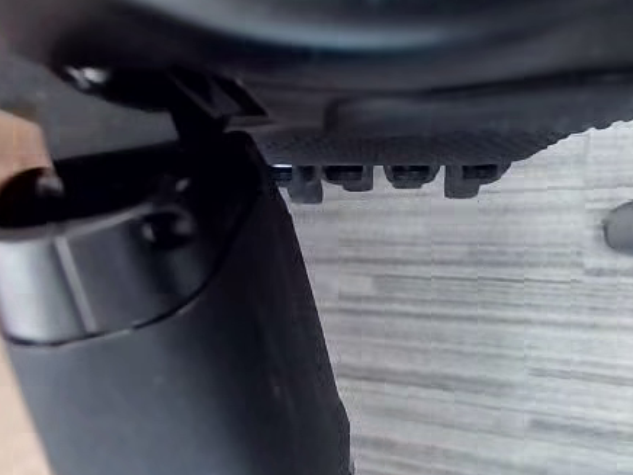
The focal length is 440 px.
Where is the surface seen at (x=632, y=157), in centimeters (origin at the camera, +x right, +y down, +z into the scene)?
(35.1, -8.9, 47.2)

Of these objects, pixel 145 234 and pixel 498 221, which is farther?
pixel 498 221

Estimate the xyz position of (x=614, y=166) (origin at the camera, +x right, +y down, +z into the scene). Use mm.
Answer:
(336, -80, 480)

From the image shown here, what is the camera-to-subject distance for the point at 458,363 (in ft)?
1.821

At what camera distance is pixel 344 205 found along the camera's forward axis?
2.053 feet

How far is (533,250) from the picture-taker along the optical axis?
51.7cm

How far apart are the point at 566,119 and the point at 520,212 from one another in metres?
0.510

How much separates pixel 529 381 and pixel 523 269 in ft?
0.461

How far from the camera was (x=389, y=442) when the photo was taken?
0.602m

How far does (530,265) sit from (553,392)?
0.160m

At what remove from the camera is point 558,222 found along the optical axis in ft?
1.656

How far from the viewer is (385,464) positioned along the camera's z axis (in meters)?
0.606

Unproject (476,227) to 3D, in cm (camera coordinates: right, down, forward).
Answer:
(20.4, -1.2, 54.5)

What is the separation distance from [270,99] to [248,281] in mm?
23

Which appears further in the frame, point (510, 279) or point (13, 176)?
point (510, 279)

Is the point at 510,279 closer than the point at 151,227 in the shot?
No

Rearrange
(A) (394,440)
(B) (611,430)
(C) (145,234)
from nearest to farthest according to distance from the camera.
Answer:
1. (C) (145,234)
2. (B) (611,430)
3. (A) (394,440)

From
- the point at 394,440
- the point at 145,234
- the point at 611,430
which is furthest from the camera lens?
the point at 394,440

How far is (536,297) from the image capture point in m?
0.514

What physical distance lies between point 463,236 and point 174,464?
0.545 m

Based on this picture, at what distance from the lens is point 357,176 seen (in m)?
0.103

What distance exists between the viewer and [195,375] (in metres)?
0.048

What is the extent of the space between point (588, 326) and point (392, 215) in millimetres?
275
